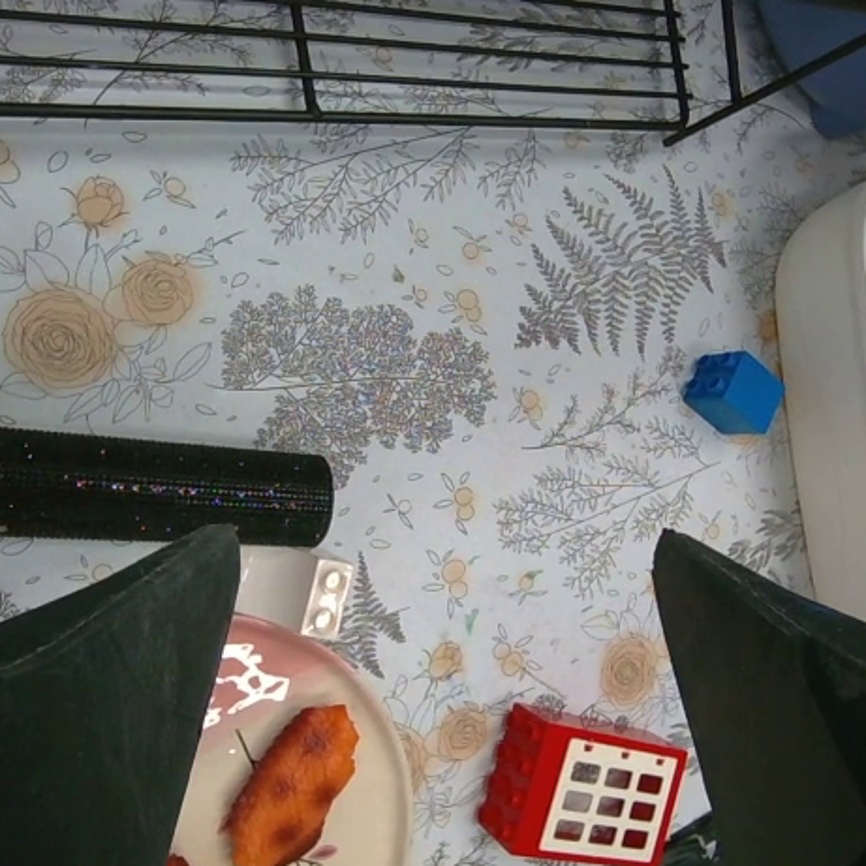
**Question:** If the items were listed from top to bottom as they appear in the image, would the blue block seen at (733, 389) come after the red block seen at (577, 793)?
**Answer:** no

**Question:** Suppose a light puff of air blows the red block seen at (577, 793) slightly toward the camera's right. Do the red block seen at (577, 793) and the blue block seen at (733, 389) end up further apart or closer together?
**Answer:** closer together

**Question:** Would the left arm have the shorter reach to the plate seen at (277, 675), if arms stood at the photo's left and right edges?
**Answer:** yes

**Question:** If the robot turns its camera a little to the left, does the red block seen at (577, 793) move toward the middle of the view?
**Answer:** no

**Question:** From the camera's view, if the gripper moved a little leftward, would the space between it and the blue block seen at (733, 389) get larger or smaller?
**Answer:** larger

